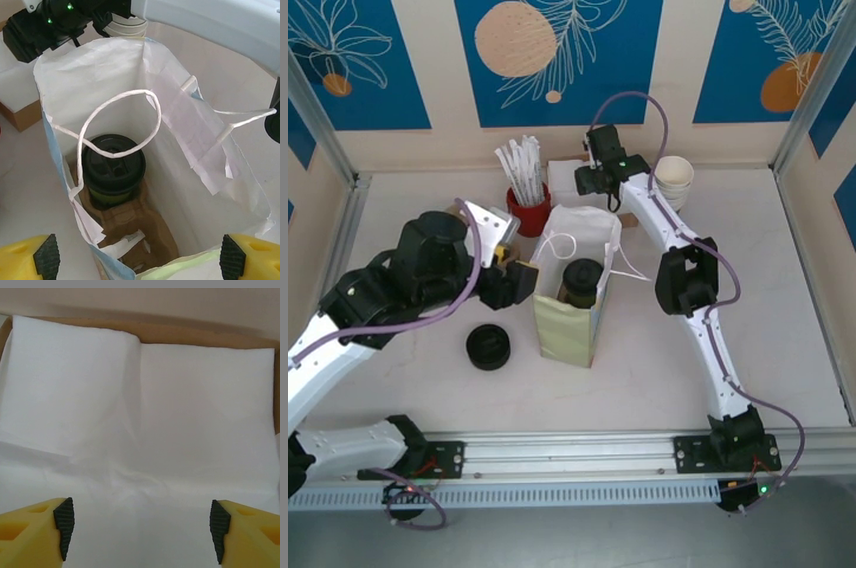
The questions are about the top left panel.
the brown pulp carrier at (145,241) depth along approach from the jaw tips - 0.247 m.
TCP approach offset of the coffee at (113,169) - 0.230 m.
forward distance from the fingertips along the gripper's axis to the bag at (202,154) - 0.155 m.
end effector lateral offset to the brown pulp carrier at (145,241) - Right 0.015 m.
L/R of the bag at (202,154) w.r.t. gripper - Right.
